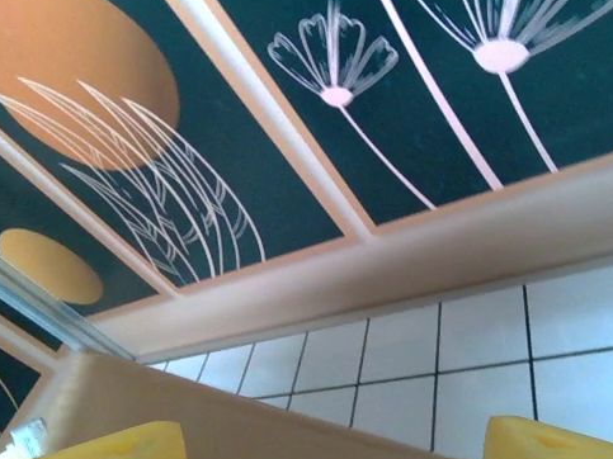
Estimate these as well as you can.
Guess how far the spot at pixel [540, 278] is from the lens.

54.3 centimetres

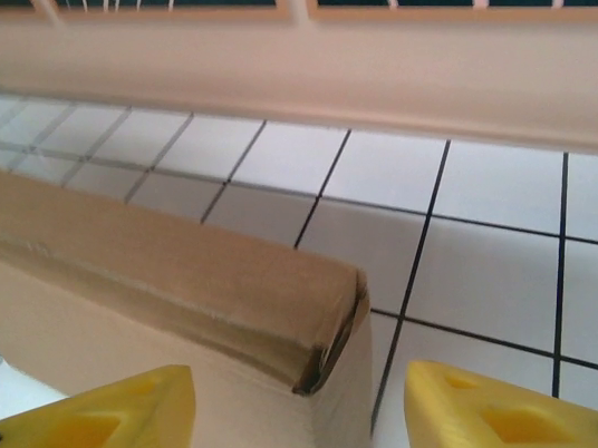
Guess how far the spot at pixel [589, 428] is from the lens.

6.4 centimetres

